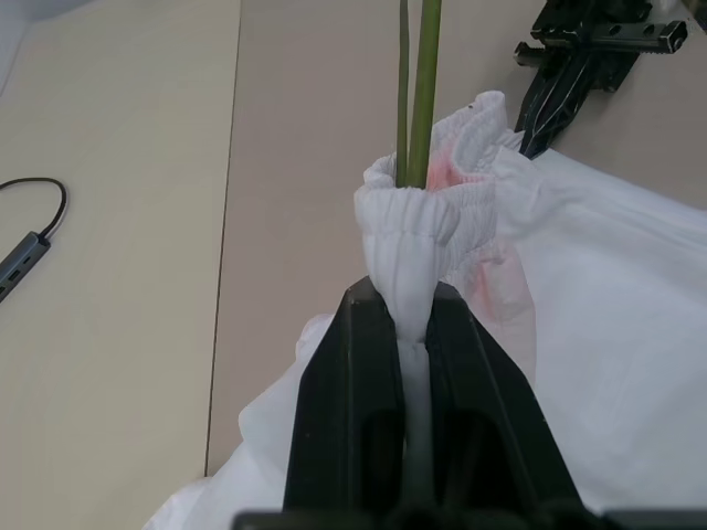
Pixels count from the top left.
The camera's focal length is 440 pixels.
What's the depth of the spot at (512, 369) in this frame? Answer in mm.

It's roughly 66 millimeters from the lens.

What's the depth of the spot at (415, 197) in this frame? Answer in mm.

It's roughly 74 millimeters from the lens.

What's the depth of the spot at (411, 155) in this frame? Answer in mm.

It's roughly 90 millimeters from the lens.

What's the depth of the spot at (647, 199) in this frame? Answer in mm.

It's roughly 249 millimeters from the lens.

